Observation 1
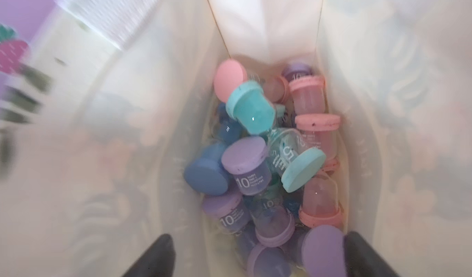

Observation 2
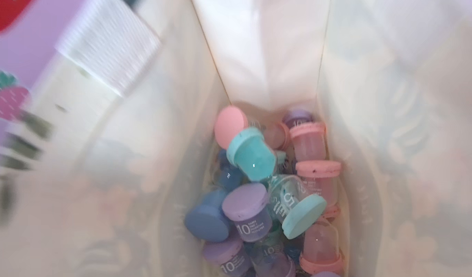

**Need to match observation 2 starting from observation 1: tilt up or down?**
Up

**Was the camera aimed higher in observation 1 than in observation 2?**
No

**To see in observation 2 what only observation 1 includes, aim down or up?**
Down

